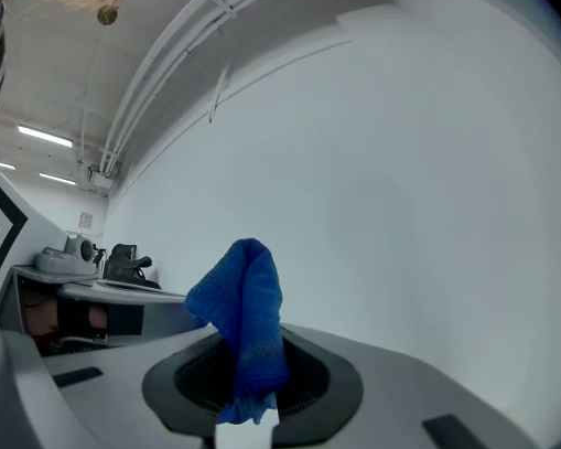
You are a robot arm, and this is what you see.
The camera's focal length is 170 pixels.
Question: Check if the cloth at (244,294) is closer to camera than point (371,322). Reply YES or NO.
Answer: YES

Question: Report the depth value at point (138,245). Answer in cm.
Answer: ~120.2 centimeters

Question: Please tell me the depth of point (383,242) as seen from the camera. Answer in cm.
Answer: ~38.5 centimeters

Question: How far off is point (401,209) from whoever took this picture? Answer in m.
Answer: ~0.378 meters

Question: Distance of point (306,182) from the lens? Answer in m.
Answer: ~0.531 meters

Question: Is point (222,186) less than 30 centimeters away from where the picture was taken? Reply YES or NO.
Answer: NO

